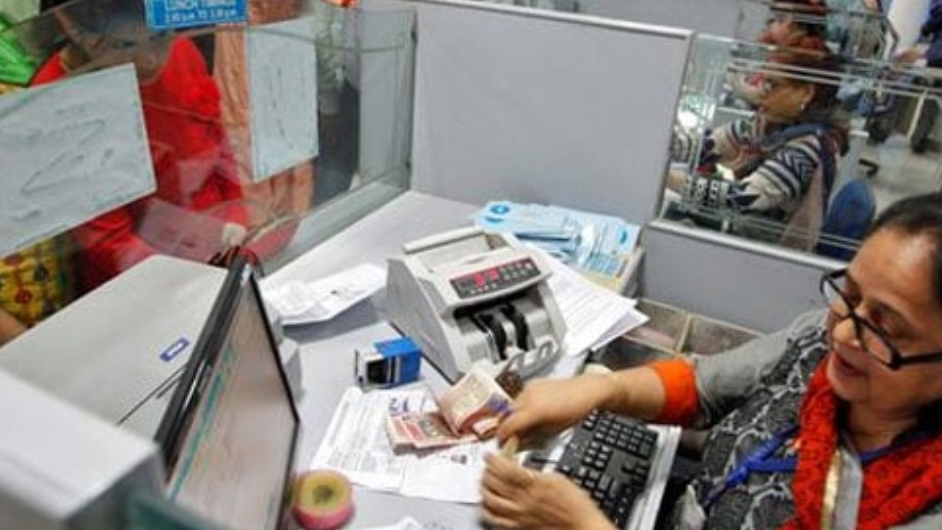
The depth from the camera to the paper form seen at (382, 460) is 127 cm.
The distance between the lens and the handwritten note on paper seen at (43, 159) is 120 cm.
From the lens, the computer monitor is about 92 cm away.
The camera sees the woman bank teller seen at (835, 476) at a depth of 106 cm.
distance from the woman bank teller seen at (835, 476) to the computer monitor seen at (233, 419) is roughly 77 cm
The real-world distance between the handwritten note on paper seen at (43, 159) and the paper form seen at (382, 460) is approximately 68 cm.
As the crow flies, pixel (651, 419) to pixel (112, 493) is 114 cm.
